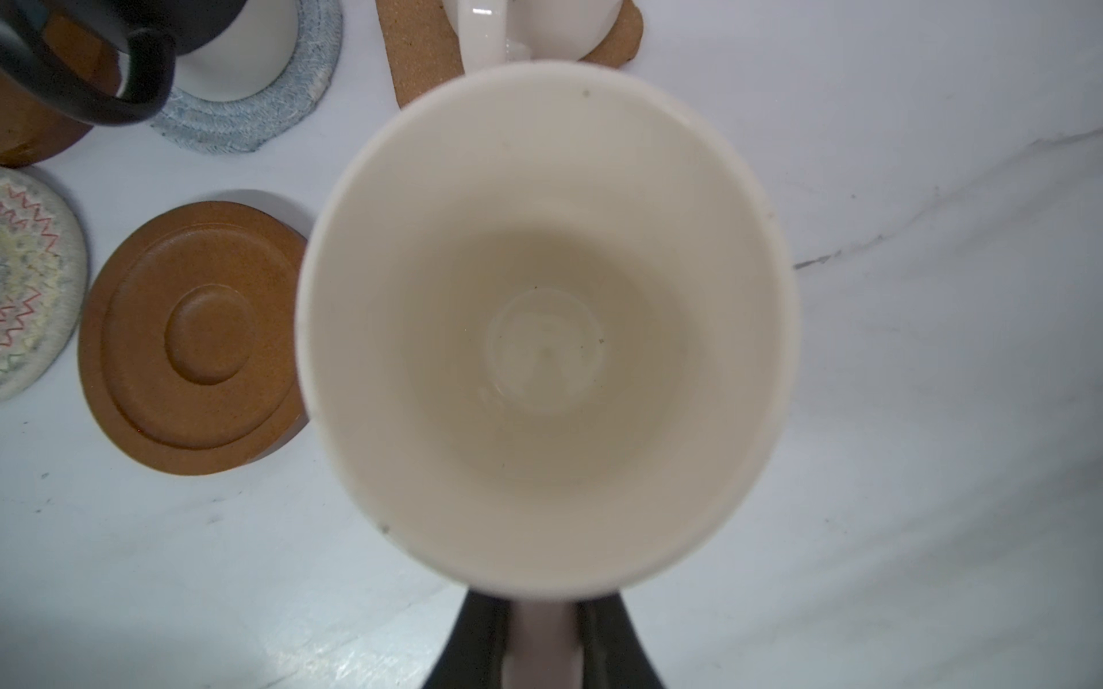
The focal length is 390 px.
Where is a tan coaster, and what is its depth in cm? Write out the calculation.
Position in the image: (185, 352)
Edges: (191, 474), (192, 204)
Span in pixels = sqrt((192 - 191)^2 + (474 - 204)^2) = 270 px
True span: about 10.7 cm
Depth = focal length * true span / span in pixels = 390 * 10.7 / 270 = 15.5 cm
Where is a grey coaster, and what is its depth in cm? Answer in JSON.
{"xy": [201, 125], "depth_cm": 17.9}
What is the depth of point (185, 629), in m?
0.161
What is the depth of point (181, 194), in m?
0.181
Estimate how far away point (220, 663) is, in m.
0.159
